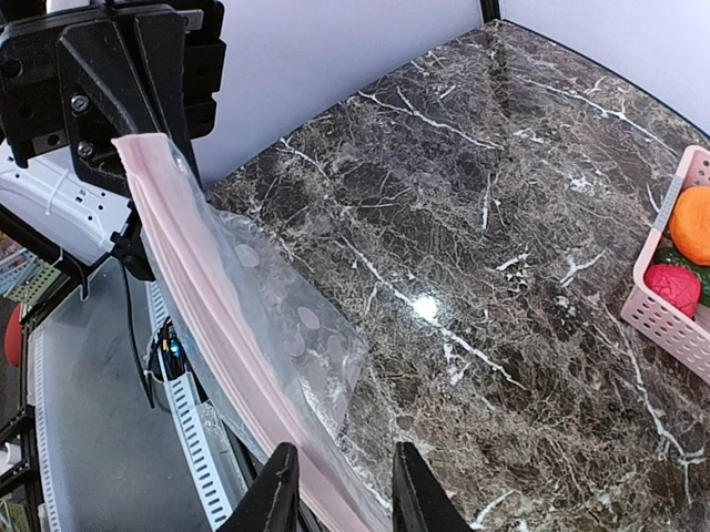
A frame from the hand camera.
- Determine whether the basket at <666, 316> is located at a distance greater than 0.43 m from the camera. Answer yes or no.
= no
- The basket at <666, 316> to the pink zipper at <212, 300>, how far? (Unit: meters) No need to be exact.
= 0.35
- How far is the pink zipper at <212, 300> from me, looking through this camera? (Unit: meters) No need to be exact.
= 0.08
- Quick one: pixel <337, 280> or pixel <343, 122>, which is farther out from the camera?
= pixel <343, 122>
